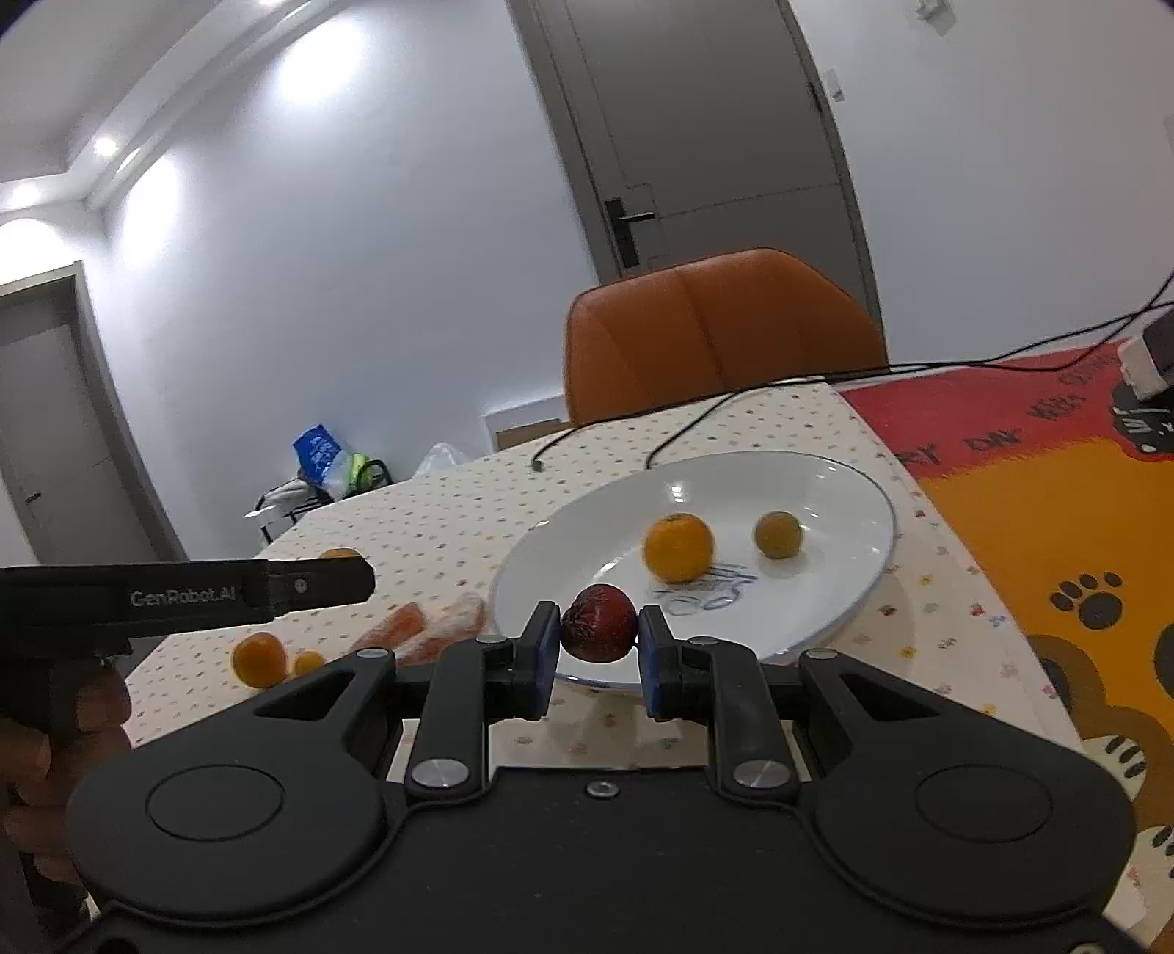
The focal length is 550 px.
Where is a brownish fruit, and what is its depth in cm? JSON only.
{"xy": [776, 531], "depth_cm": 28.3}
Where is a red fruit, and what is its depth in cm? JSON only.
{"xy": [601, 617], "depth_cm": 13.2}
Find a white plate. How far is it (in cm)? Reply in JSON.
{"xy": [776, 607], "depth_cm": 25.3}
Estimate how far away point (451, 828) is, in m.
0.05
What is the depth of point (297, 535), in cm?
62.0
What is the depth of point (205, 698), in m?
0.32
